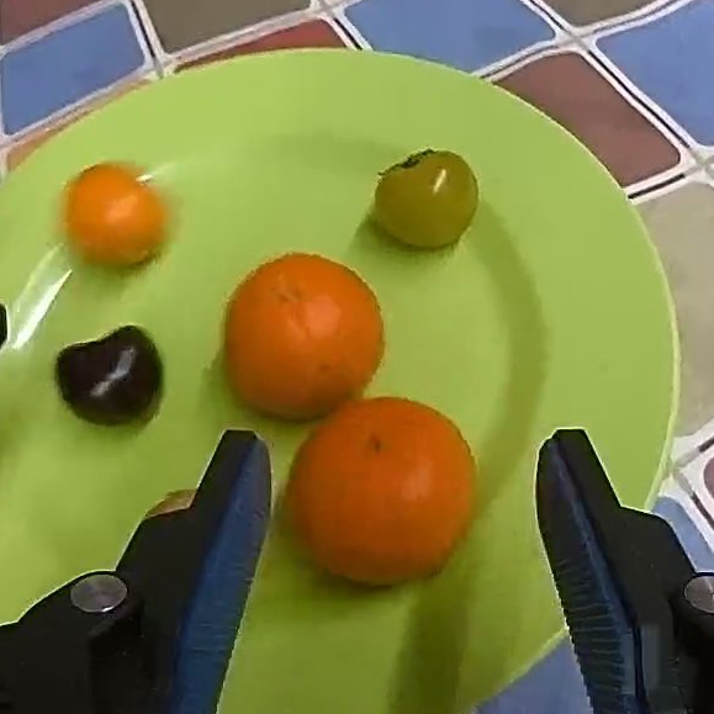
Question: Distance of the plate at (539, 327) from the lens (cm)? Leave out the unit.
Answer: 19.4

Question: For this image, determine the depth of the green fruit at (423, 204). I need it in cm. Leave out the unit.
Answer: 20.6

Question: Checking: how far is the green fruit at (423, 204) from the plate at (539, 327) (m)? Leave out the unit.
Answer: 0.046

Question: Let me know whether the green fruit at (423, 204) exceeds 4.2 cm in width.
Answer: no

